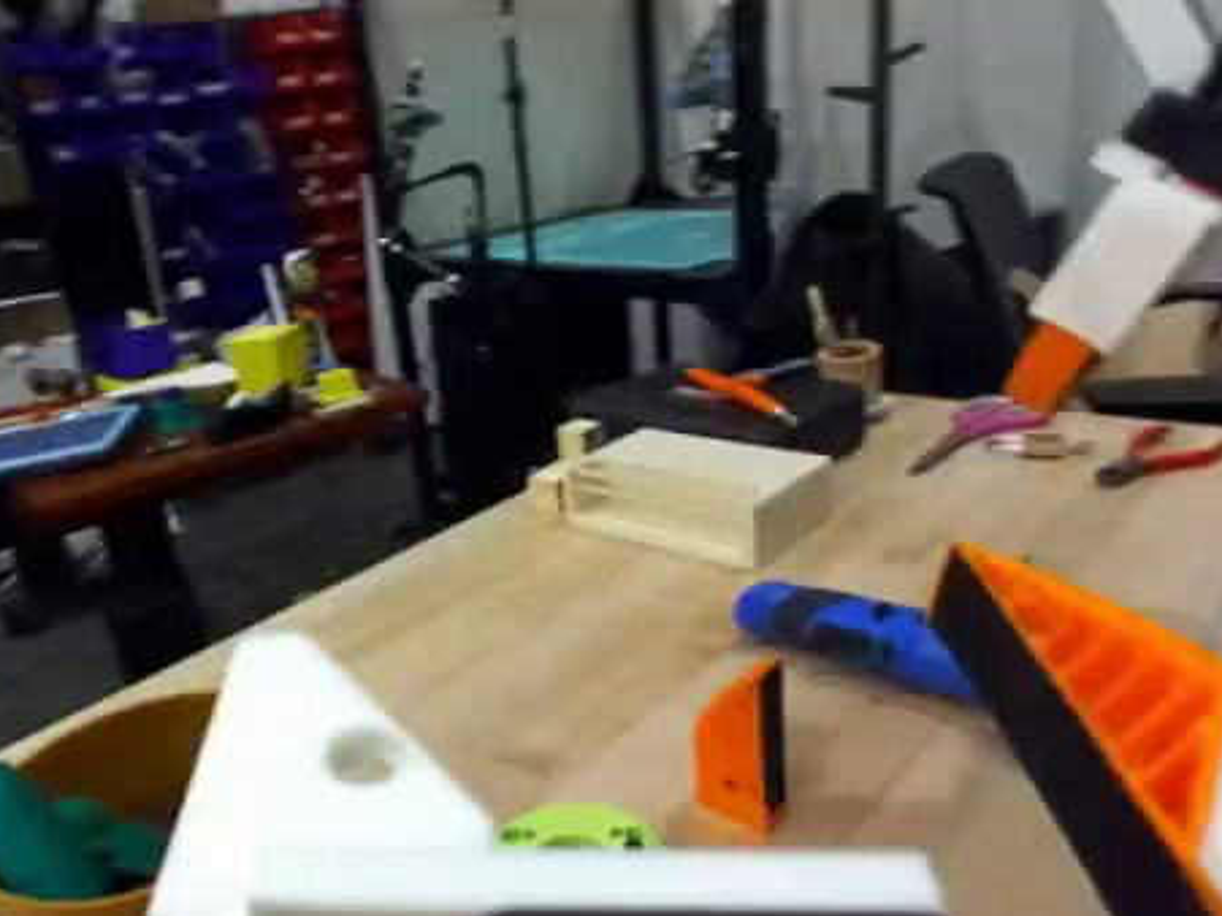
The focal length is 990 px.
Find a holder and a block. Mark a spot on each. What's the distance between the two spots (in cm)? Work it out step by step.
Holder: pixel (142, 762), depth ≈ 46.6 cm
Block: pixel (743, 746), depth ≈ 45.8 cm
Offset across the image ≈ 28.2 cm
Depth offset = 46.6 - 45.8 = 0.8 cm
Straight-line distance = sqrt(offset across the image^2 + depth offset^2) = sqrt(28.2^2 + 0.8^2) = 28.2 cm
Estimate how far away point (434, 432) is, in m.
3.293
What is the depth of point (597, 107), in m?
3.210
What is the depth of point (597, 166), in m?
3.262
